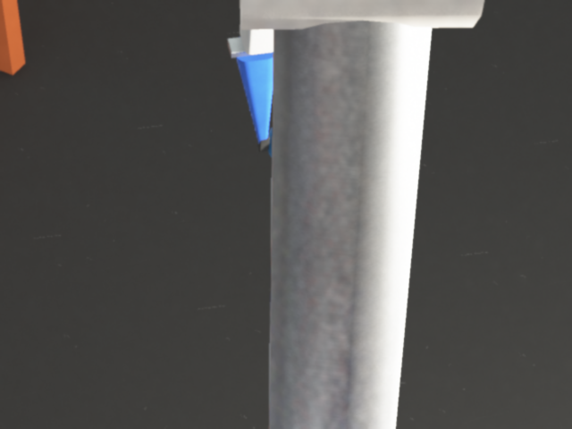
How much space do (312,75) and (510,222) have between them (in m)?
1.776

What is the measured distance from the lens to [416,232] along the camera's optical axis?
7.822 ft

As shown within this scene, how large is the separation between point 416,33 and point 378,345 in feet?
0.613

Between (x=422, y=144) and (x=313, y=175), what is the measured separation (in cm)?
185.0

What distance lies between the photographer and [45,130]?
8.338ft

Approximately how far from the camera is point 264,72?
114.5 cm

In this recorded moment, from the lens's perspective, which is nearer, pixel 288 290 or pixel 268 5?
pixel 268 5

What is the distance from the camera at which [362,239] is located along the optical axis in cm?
72.0

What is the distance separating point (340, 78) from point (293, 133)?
4.4cm

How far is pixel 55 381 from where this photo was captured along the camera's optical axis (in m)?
2.157

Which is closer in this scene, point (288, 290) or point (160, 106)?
point (288, 290)

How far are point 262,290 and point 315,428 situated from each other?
4.871 ft

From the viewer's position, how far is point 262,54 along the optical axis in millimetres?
1133

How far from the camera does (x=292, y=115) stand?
686 mm

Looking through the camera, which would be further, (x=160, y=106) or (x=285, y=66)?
(x=160, y=106)

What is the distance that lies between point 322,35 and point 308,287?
0.149 m

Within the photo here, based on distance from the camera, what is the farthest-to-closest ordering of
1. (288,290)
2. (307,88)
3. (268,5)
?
(288,290), (307,88), (268,5)

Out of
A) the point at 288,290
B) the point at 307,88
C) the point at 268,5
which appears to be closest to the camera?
the point at 268,5

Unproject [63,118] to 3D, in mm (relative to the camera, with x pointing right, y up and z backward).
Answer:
(-382, 164, -2564)

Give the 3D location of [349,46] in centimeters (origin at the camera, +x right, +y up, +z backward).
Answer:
(2.8, 7.3, -64.9)

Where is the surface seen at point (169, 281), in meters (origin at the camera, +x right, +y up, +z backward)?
(-0.179, -0.102, -2.300)

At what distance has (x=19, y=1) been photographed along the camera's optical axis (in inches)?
110.06

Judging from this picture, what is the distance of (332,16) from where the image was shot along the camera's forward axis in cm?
63.3
